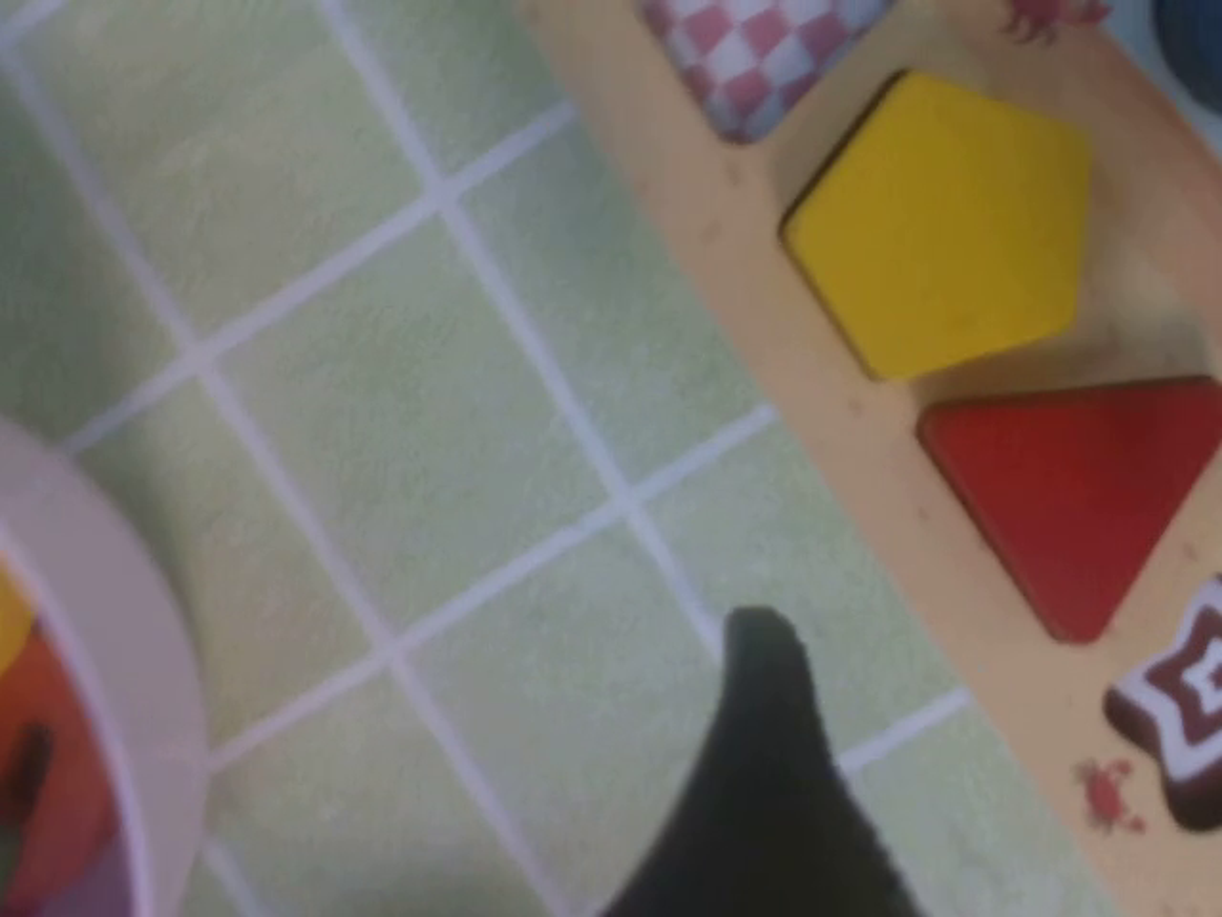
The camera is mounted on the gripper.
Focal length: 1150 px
Q1. Could you tell me whether the yellow pentagon would fit into a gap 0.016 m wide? (Y/N)
A1. N

Q2. How far away from the viewer does the yellow pentagon sit (metres)? Reply in plain English.
A2. Seen from the camera, the yellow pentagon lies at a depth of 0.143 m.

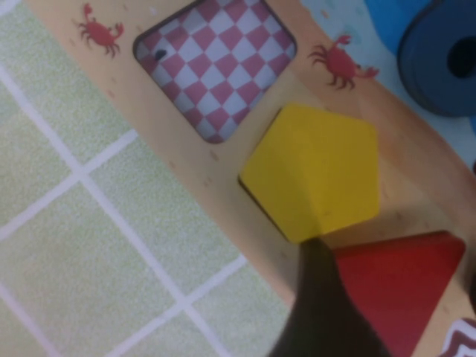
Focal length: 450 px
Q3. How far away from the viewer does the yellow pentagon sit (metres)? Reply in plain English.
A3. Seen from the camera, the yellow pentagon lies at a depth of 0.119 m.

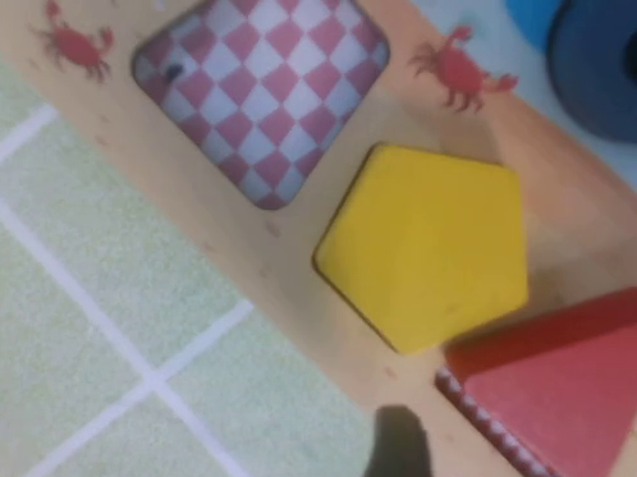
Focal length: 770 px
Q4. How far away from the viewer does the red triangle sit (metres)? Reply in plain English.
A4. Seen from the camera, the red triangle lies at a depth of 0.137 m.

